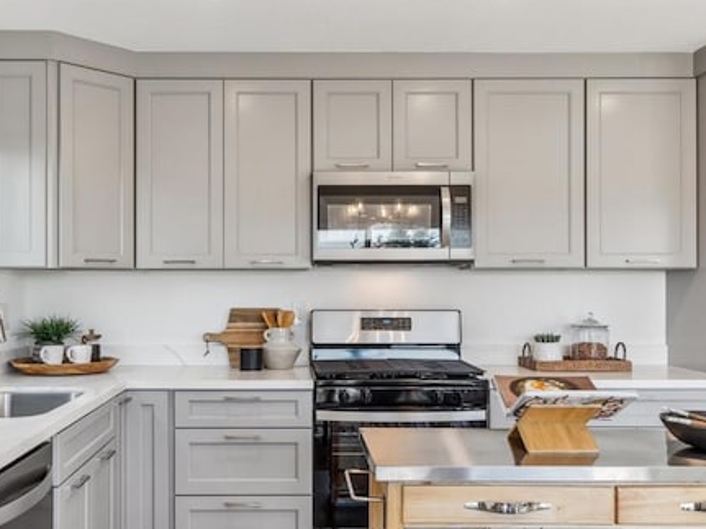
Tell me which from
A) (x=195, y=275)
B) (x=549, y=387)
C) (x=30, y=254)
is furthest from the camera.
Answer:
(x=195, y=275)

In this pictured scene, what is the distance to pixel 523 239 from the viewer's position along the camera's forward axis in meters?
3.69

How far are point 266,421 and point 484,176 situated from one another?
5.08 feet

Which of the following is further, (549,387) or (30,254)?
(30,254)

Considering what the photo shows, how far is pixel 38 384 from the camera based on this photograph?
3.05 meters

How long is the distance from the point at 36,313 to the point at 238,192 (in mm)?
1226

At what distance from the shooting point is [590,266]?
3719mm

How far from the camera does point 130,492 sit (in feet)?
10.3

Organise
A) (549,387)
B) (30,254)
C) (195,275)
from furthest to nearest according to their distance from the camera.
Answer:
(195,275), (30,254), (549,387)

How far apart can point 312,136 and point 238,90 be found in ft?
1.35

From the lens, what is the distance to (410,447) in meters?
1.85

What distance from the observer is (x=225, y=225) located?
3.56 metres

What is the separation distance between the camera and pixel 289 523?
321cm

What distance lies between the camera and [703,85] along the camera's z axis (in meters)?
3.71

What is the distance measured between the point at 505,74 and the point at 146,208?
1.82 metres

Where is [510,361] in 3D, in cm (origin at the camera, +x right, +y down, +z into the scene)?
(81, 50, 398)

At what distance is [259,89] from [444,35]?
34.7 inches

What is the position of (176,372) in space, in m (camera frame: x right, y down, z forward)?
(-0.83, 0.50, 3.48)

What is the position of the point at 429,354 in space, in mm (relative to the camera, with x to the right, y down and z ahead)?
(384, 455, 3854)

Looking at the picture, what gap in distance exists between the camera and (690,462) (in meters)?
1.75

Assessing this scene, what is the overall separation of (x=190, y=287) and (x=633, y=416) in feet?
7.15

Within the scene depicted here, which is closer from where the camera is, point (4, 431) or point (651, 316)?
point (4, 431)

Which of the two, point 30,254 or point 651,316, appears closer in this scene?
point 30,254
